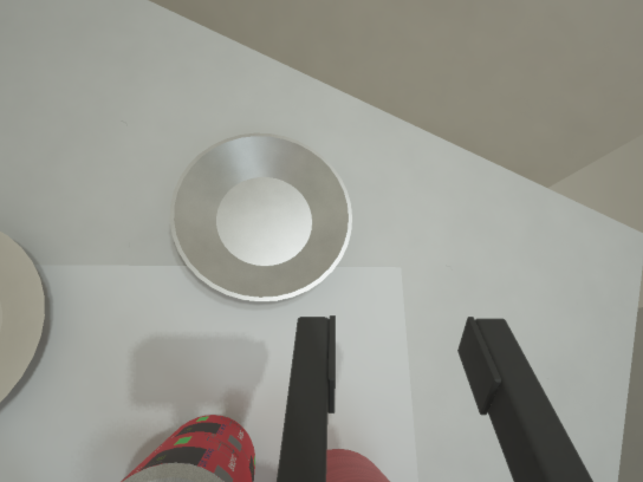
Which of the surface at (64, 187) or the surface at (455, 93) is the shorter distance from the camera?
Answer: The surface at (64, 187)
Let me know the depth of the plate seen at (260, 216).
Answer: 30.6 centimeters
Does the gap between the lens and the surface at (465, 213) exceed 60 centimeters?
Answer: No
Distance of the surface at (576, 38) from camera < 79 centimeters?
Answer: Yes
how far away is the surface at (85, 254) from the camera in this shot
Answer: 28.3 centimeters
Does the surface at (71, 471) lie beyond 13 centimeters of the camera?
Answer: Yes
